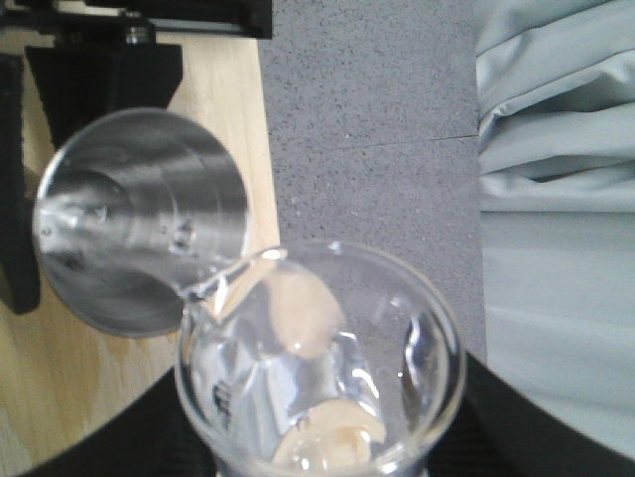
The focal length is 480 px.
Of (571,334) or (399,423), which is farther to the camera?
(571,334)

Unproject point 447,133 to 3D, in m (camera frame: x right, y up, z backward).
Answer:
(0.126, 0.094, -0.487)

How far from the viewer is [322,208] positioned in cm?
35.4

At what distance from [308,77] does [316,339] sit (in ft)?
0.851

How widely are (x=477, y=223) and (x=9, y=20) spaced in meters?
0.502

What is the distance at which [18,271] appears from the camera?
0.128m

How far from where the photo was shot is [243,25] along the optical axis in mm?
169

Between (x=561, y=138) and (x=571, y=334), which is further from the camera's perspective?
(x=571, y=334)

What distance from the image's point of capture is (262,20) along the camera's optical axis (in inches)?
6.69

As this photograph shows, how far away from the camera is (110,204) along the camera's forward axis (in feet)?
0.396

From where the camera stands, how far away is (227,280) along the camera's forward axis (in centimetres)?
10.8

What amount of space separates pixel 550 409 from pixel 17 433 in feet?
1.768

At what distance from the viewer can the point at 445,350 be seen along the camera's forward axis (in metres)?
0.097

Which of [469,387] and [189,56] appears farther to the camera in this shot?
[189,56]

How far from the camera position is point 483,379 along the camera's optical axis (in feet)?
0.282

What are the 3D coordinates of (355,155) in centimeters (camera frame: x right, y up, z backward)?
(2.7, 5.7, -38.1)

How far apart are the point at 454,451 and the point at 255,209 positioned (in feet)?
0.696
